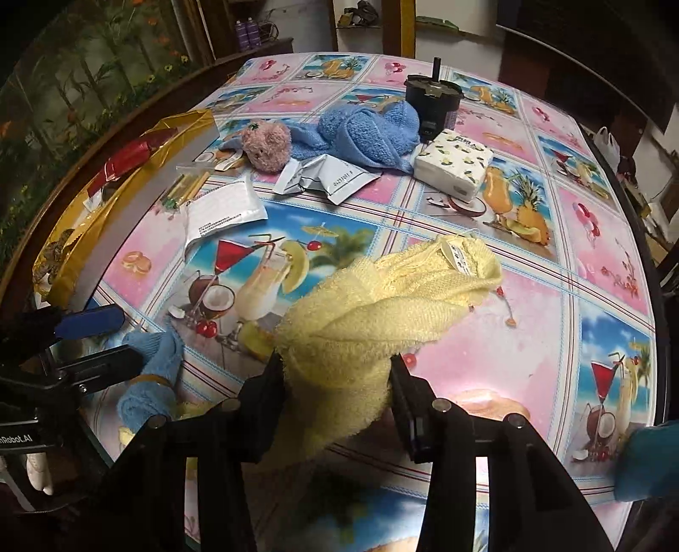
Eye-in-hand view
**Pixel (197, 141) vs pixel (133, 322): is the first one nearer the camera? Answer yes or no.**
no

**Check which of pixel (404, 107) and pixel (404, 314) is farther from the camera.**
pixel (404, 107)

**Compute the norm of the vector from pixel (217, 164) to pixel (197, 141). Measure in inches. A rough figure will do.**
2

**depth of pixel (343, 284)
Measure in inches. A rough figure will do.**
4

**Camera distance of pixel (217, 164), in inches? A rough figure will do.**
10

